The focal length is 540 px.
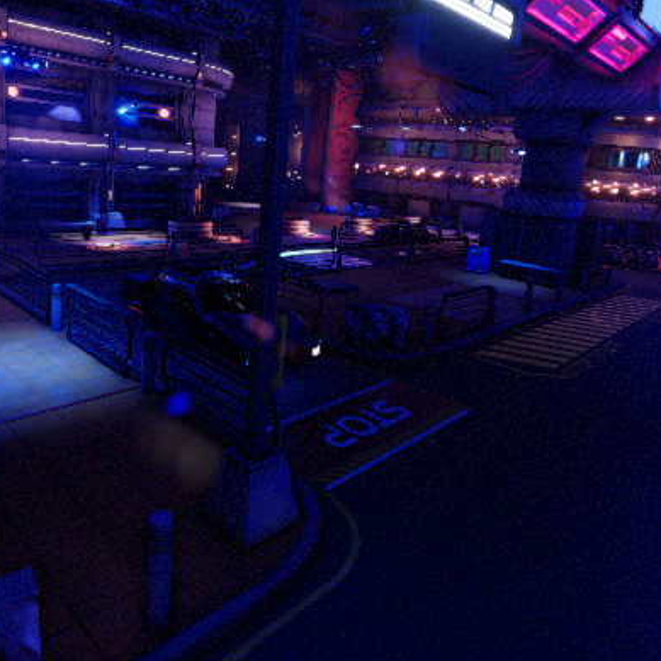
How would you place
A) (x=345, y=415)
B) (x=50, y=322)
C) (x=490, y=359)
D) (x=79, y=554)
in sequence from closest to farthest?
(x=79, y=554), (x=345, y=415), (x=50, y=322), (x=490, y=359)

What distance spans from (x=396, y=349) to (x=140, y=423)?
21.9 ft

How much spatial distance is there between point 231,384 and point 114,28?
2170cm

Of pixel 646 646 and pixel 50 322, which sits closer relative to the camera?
pixel 646 646

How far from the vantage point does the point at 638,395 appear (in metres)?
12.7

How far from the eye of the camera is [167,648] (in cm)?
508

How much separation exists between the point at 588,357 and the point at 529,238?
34.6 ft

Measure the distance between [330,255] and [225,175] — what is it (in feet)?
103

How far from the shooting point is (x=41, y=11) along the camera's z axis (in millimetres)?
21414

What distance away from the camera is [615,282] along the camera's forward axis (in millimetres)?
25687

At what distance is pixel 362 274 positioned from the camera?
21971 mm

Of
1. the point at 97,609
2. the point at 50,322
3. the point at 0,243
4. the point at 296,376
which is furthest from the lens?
the point at 0,243

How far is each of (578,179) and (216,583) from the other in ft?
80.3

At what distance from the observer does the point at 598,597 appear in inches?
260

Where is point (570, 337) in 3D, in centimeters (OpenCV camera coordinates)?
(706, 6, 1669)

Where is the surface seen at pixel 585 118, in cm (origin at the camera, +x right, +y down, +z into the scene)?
(1083, -917, 2269)

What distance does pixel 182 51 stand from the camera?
26106 mm

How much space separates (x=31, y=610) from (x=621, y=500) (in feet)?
25.3

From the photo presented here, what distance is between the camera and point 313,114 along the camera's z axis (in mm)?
45722

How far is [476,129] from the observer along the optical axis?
4062cm

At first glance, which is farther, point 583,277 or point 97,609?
point 583,277

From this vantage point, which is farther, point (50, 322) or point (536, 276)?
point (536, 276)

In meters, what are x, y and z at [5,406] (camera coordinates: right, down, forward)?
(-5.20, 1.16, 8.69)
